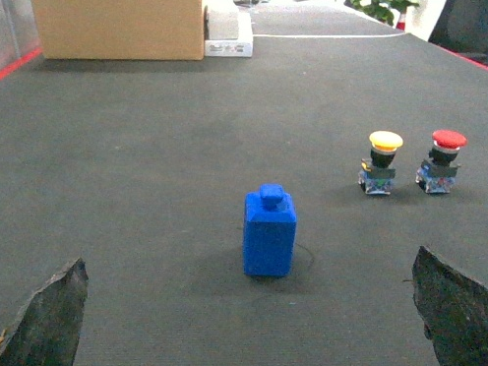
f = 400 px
Left or right: which way must the jaws travel to line up with the blue bin at (270, 219)? Tell me briefly. Answer: Right, judging by the image.
I need to know whether the yellow button at (386, 141) is less than 20 centimetres from the hand's fingertips. Answer: no
Along the direction of approach, how far does the blue bin at (270, 219) lie ahead of the tips? Answer in a sentence. Answer: The blue bin at (270, 219) is 22.0 centimetres ahead.
